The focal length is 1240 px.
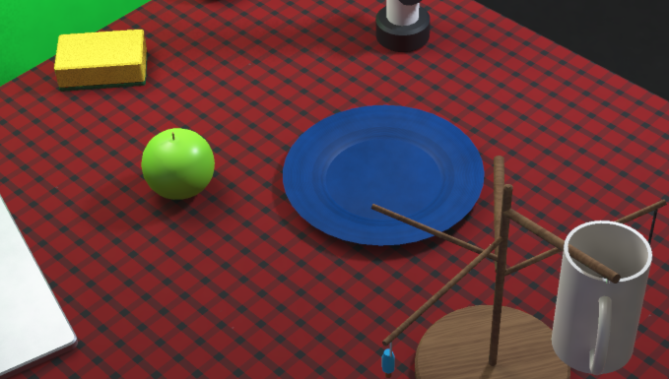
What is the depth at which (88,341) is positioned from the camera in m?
1.302

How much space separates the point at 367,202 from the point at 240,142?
0.621 ft

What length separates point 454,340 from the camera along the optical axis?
126.8 centimetres

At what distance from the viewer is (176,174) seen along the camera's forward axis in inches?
54.84

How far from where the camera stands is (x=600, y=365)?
1004 mm

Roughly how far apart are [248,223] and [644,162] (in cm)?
47.2

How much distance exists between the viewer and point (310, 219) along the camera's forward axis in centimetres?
139.6

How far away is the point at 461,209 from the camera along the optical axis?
1.399 m

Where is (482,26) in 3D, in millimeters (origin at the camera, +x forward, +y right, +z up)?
(1659, 198, 219)

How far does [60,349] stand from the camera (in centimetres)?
128.3

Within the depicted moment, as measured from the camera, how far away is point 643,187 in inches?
56.44

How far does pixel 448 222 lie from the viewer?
1.384 meters

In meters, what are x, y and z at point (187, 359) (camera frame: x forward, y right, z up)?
(1.280, -0.151, -0.175)

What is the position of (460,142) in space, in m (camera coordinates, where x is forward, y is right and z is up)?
(1.479, 0.150, 0.056)

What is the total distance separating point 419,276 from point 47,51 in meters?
0.951
